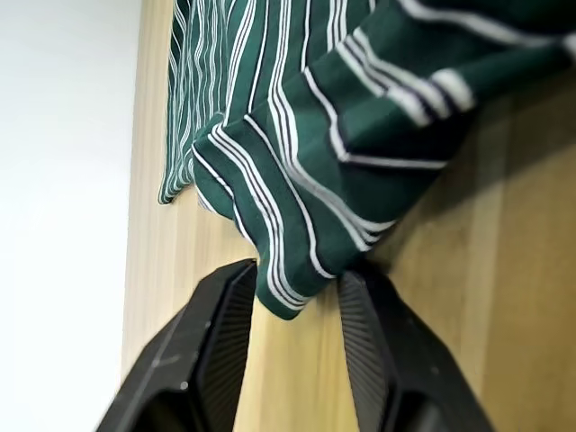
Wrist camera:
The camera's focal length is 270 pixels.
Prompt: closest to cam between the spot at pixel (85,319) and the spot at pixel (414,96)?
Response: Pretty sure it's the spot at pixel (414,96).

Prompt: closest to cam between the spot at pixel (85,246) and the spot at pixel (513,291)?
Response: Pretty sure it's the spot at pixel (513,291).

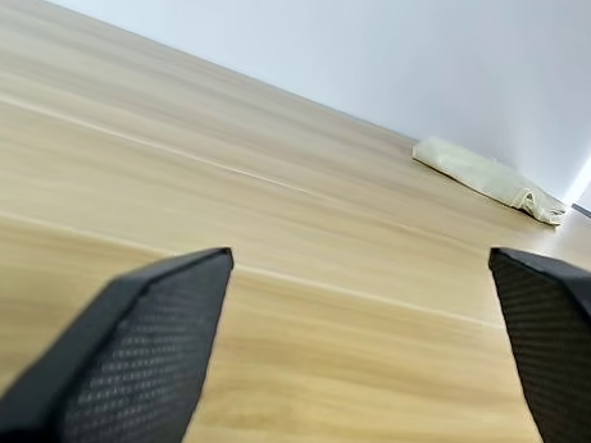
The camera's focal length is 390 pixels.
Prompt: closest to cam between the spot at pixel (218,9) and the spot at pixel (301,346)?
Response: Pretty sure it's the spot at pixel (301,346).

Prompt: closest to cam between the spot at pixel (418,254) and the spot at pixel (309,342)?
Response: Pretty sure it's the spot at pixel (309,342).

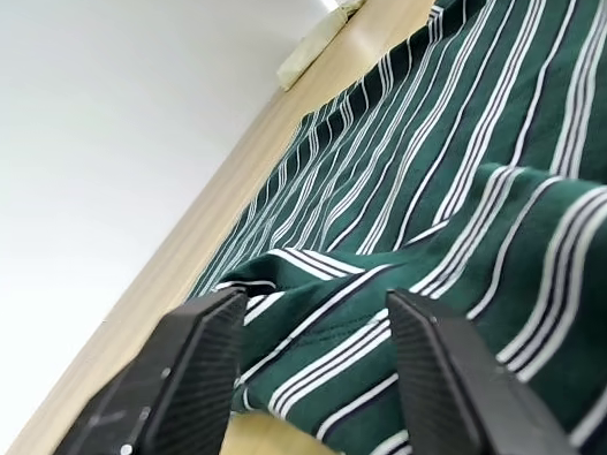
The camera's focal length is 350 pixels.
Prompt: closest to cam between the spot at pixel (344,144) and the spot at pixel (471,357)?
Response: Pretty sure it's the spot at pixel (471,357).

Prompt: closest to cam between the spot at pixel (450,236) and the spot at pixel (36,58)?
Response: Pretty sure it's the spot at pixel (450,236).

